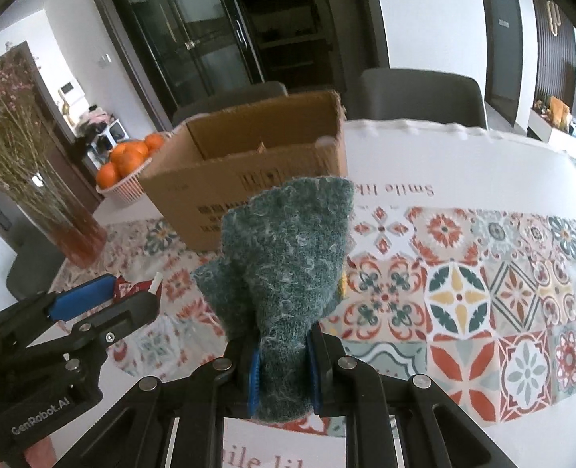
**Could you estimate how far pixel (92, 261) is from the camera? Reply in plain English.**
Pixel (92, 261) appears at a camera distance of 427 mm.

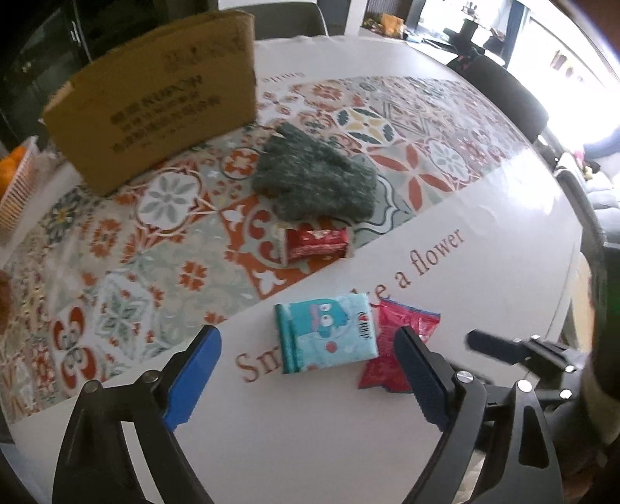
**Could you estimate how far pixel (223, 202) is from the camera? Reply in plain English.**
Pixel (223, 202) appears at a camera distance of 224 mm.

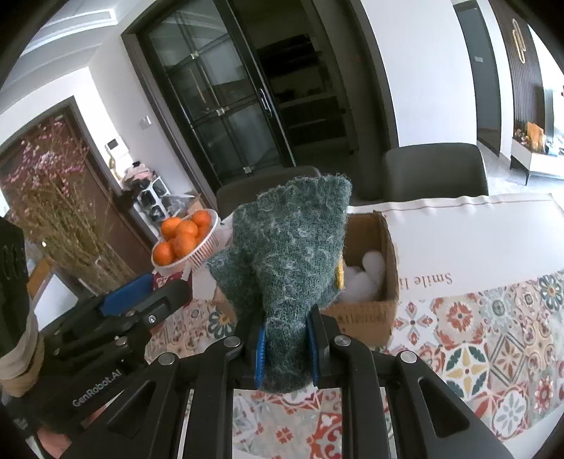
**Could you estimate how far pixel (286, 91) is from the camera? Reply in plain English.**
Pixel (286, 91) appears at a camera distance of 2569 mm.

